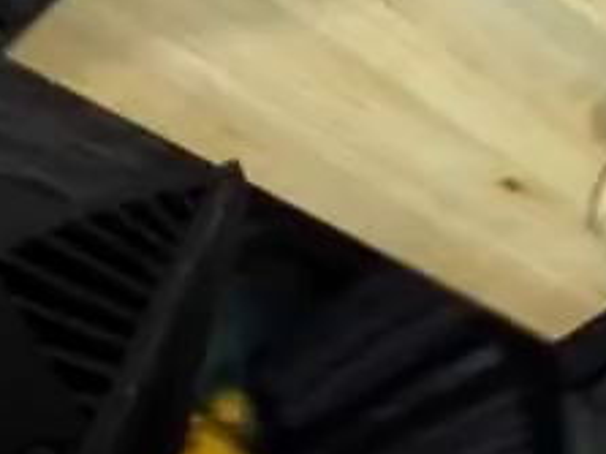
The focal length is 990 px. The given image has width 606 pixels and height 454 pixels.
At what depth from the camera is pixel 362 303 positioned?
130.2cm

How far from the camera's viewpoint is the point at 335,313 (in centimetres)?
133.6

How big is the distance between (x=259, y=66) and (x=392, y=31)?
0.058m

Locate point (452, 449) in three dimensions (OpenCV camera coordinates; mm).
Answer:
(171, 251, 1149)

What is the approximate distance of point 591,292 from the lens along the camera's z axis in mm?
583

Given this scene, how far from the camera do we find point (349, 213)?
0.501 meters

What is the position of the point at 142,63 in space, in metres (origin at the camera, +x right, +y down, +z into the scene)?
(-0.064, -0.067, 0.414)

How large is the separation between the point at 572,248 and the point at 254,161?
0.196m

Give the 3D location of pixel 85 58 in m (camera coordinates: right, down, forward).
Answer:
(-0.085, -0.068, 0.408)

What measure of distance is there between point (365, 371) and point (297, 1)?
922 mm

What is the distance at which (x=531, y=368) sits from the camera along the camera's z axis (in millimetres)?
1088

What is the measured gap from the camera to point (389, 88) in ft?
1.446

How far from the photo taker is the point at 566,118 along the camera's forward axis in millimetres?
469

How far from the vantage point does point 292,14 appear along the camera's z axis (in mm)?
403

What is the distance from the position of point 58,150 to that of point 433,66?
2.909 feet

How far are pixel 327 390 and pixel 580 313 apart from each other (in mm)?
754

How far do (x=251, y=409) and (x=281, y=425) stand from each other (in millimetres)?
76

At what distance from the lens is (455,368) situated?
3.810ft
